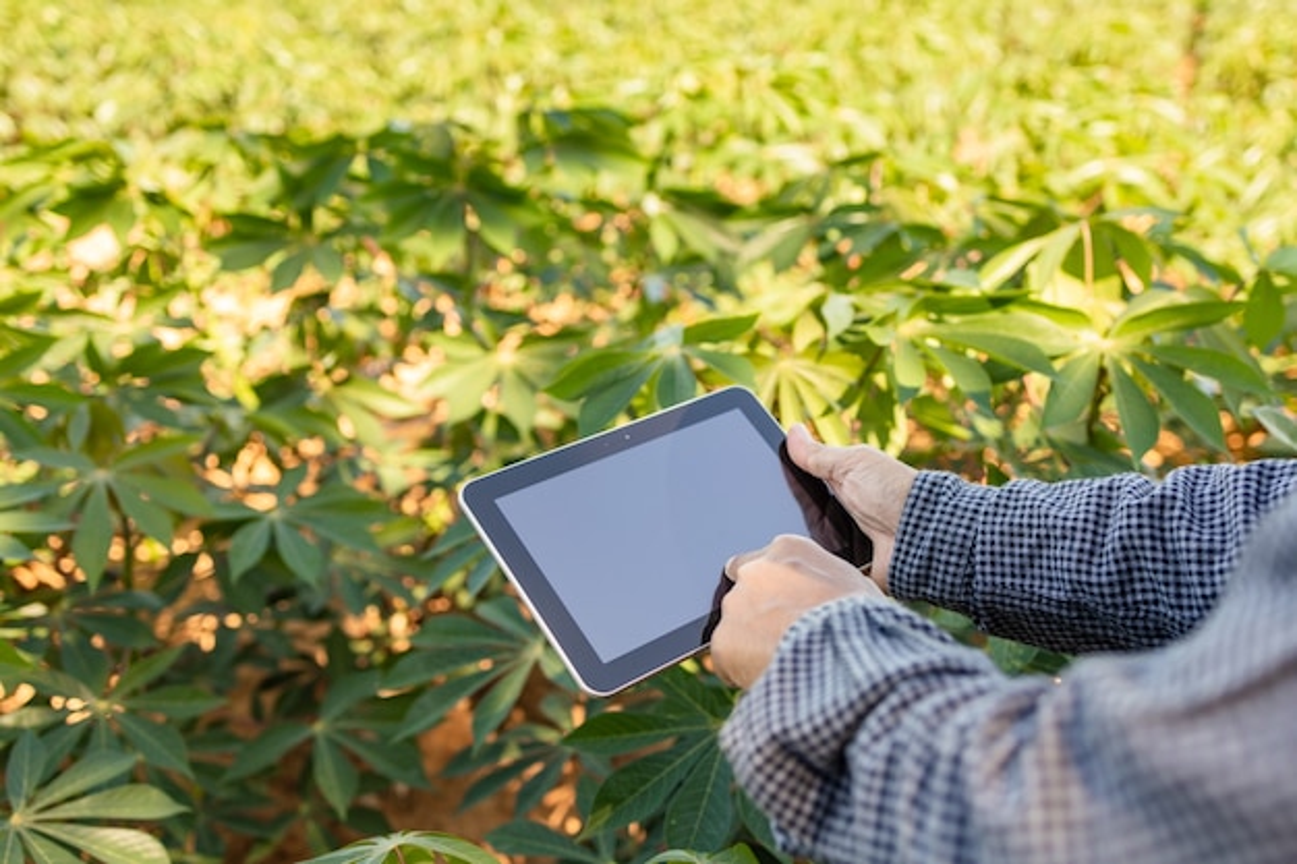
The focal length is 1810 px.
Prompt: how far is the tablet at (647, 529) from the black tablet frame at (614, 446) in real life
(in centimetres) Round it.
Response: About 8 cm.

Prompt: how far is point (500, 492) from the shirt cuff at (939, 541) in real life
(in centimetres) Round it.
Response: About 34 cm.

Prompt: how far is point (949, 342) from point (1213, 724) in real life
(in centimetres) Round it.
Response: About 71 cm.

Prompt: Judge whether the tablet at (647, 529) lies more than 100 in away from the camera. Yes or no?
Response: No.

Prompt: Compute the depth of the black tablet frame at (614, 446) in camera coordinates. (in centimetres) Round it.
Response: About 145 cm.

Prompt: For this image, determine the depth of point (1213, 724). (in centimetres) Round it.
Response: About 92 cm.

